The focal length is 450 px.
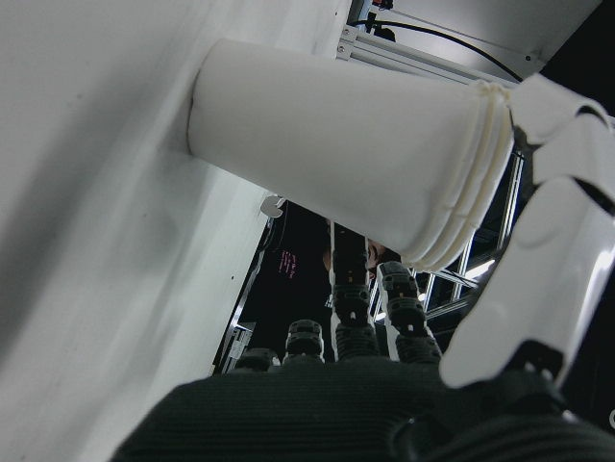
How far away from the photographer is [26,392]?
0.410 feet

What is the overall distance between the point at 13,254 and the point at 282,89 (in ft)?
0.32

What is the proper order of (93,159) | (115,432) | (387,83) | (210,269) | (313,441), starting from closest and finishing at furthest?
1. (313,441)
2. (93,159)
3. (387,83)
4. (115,432)
5. (210,269)

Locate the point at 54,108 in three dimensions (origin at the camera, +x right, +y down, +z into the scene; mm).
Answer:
(-55, -27, 97)

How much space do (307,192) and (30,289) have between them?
9.3 centimetres

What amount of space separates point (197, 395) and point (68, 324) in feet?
0.24

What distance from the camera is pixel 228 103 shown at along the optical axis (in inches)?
6.50

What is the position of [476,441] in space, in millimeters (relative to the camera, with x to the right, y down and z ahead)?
(25, 31, 66)

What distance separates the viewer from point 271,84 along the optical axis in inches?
6.29

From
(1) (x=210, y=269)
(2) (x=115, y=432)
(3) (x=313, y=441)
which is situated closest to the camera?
(3) (x=313, y=441)

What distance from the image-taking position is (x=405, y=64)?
24.31 inches

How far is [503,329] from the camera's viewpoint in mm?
75

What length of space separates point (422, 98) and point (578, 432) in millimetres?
109

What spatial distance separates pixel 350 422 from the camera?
78 millimetres

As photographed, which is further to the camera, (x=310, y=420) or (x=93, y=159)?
(x=93, y=159)

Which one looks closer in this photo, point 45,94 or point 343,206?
point 45,94

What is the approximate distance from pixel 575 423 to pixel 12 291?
0.12 meters

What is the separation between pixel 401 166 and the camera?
0.14 meters

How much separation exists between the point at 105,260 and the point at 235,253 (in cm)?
25.8

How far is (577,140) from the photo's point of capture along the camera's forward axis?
0.279ft

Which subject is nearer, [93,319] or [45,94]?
[45,94]

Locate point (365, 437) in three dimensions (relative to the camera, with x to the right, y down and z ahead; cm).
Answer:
(1.0, 3.4, 7.5)

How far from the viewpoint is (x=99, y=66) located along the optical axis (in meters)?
0.11
